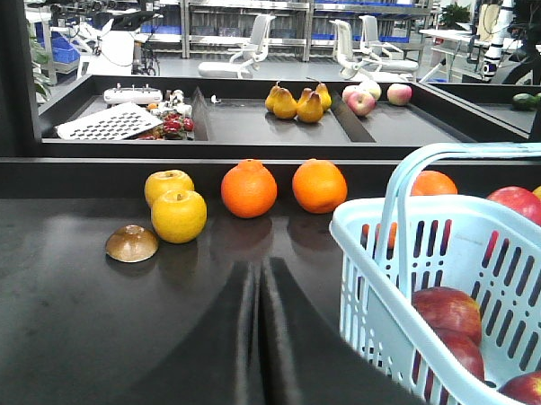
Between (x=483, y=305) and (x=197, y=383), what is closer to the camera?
(x=197, y=383)

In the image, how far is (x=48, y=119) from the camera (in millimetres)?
1039

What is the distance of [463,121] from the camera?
127.5 cm

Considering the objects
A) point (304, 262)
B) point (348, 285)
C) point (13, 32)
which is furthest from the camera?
point (13, 32)

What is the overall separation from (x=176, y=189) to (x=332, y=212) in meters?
0.272

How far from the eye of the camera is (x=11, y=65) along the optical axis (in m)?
0.709

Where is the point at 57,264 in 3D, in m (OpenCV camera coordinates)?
(-0.279, 0.081, 0.587)

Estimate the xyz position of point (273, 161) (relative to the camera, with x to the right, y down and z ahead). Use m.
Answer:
(0.006, -0.075, 0.806)

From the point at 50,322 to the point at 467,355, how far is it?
416 mm

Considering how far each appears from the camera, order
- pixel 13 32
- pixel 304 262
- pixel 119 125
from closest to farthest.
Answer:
1. pixel 304 262
2. pixel 13 32
3. pixel 119 125

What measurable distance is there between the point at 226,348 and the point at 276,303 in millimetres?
19

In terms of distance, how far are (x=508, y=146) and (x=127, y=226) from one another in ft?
1.605

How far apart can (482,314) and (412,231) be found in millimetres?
119

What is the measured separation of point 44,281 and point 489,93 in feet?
5.202

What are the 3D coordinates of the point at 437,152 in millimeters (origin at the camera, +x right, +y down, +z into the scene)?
(122, -37, 331)

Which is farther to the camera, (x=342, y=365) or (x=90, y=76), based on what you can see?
(x=90, y=76)

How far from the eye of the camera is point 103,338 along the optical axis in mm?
473

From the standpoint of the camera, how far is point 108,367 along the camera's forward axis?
43.9 centimetres

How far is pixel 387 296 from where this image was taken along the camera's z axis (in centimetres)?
33.6

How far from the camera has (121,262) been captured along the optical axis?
1.973 ft

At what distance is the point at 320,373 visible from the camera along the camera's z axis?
69 millimetres

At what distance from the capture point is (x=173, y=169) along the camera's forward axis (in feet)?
2.537

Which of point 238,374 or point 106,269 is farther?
point 106,269
